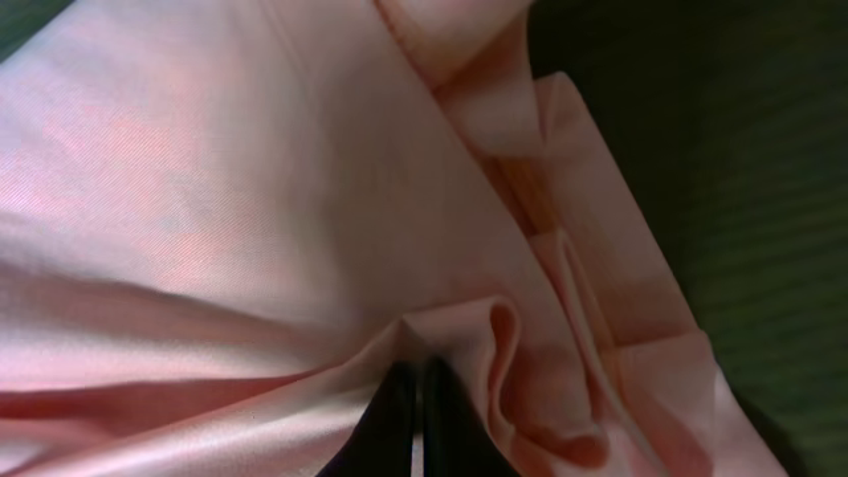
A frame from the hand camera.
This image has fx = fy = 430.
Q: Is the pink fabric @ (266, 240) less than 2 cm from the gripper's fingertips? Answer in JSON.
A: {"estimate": false}
